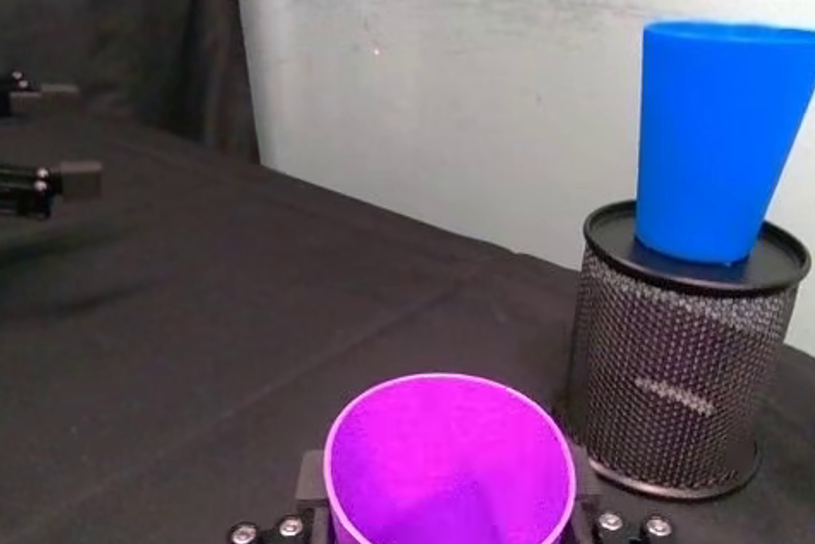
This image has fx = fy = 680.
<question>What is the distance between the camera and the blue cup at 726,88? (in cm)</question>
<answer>about 22.1 cm</answer>
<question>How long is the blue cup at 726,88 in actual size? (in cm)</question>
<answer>about 9.4 cm</answer>
